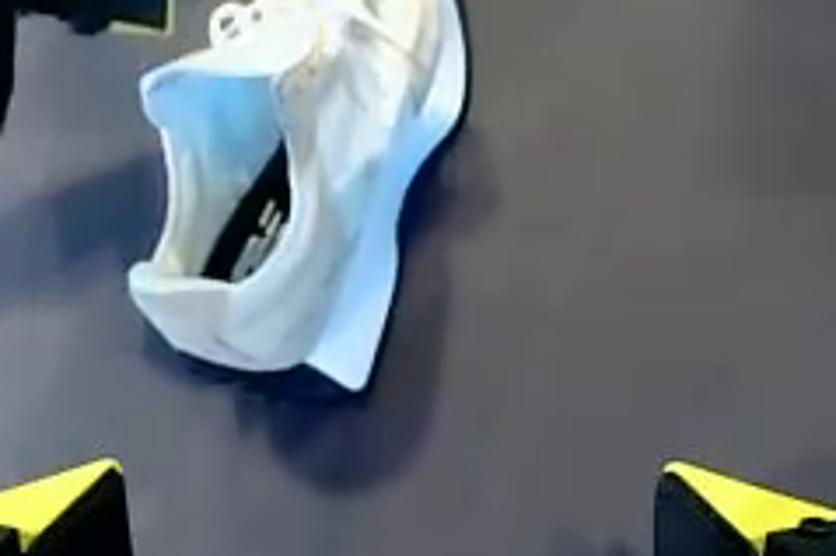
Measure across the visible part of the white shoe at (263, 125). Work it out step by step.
Physical size ~ 14.3 cm
Edge pixels: (145, 84), (413, 178)
Size in pixels = sqrt((413 - 145)**2 + (178 - 84)**2) = 284 px
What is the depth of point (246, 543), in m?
0.364
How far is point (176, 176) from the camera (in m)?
0.361
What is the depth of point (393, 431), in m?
0.350
